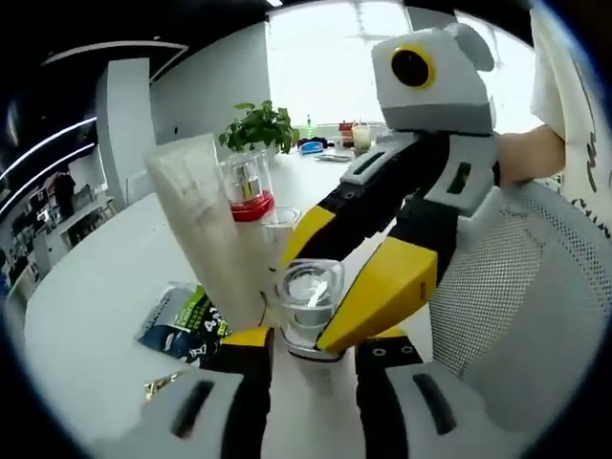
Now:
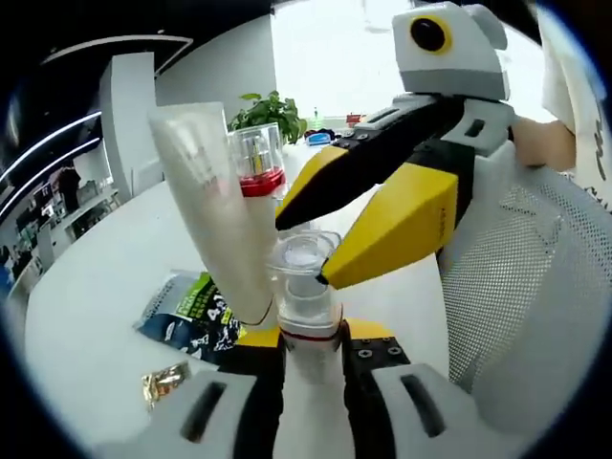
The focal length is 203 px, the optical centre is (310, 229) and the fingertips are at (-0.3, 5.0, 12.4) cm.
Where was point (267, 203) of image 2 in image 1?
[257, 227]
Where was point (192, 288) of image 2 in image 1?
[189, 300]
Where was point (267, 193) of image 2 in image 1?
[257, 218]
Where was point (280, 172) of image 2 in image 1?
[269, 197]
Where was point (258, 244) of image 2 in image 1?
[251, 265]
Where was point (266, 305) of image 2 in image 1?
[259, 317]
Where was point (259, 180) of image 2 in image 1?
[249, 206]
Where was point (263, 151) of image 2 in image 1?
[252, 178]
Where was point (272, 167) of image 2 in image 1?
[261, 192]
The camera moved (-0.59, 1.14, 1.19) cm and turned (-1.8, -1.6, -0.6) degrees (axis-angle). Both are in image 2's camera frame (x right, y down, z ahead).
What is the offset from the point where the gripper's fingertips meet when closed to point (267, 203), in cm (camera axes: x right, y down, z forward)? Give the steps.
Same point in image 1: (257, 227)
Lens distortion: small
Corrected for the turn = (257, 227) rotated by (1.8, 1.6, 0.6) degrees = (263, 220)
Disparity in y = 220 - 203 = 17 px
Pixels from centre = 220 - 229 = -9 px
Depth = (focal length × move down - pixels from centre × move ahead) / disparity = (203 × 1.14 - (-9) × 1.19) / 17 = (231.42 - (-10.71)) / 17 = 242.13 / 17 = 14.2 cm
Right of the camera = (x - centre x) × depth / focal length = (267 - 310) × 14.2 / 203 = -3.0 cm
Down from the camera = (y - centre y) × depth / focal length = (203 - 229) × 14.2 / 203 = -1.8 cm
From the fingertips = (right, down, depth) - fingertips = (-3.0, -1.8, 14.2) - (-0.3, 5.0, 12.4) = (-2.7, -6.8, 1.8) cm
Between the fingers? no
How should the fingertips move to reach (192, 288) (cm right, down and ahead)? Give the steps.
Same point in image 1: (189, 300)
Lens distortion: too large to triangulate
Depth by eye ≈ 21.6 cm
Right of the camera ≈ -14.8 cm
Down from the camera ≈ 7.5 cm
From the fingertips = (right, down, depth) - fingertips = (-14.8, 7.5, 21.6) - (-0.3, 5.0, 12.4) = (-14.5, 2.5, 9.2) cm
Between the fingers? no
